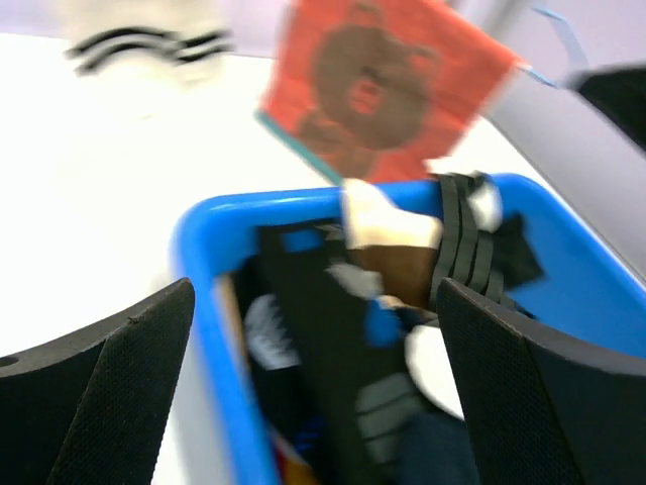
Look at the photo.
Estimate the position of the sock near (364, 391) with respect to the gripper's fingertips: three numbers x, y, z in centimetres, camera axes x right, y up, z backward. (2.8, -6.9, -8.5)
